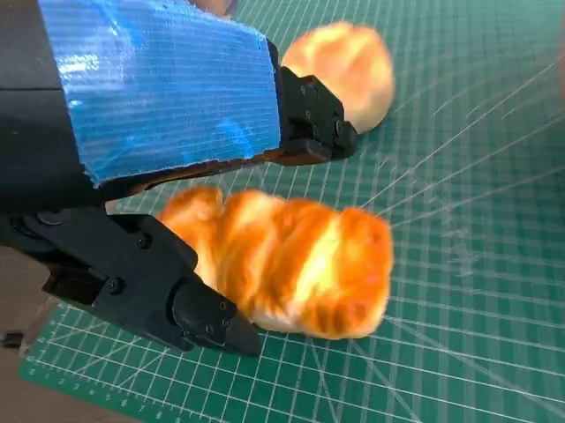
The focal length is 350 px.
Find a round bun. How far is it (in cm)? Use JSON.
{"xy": [349, 61], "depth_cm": 20.0}
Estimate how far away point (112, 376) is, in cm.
16.8
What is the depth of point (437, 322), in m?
0.153
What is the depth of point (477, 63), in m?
0.239
